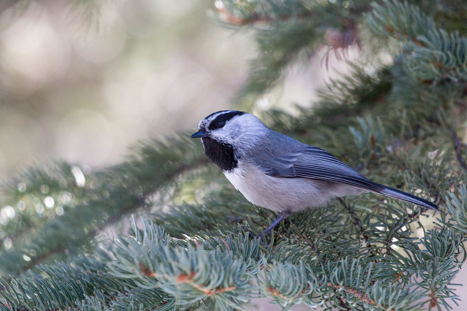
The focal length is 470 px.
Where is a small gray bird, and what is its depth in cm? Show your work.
Pixel: (280, 166)
Edges: (193, 134), (437, 209)
Size in the image = sqrt((437 - 193)^2 + (209 - 134)^2) = 255 px
True size ≈ 12.4 cm
Depth = focal length * true size / size in the image = 470 * 12.4 / 255 = 22.9 cm
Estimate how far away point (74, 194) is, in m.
0.24
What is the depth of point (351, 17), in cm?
24.7
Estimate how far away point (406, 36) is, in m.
0.20
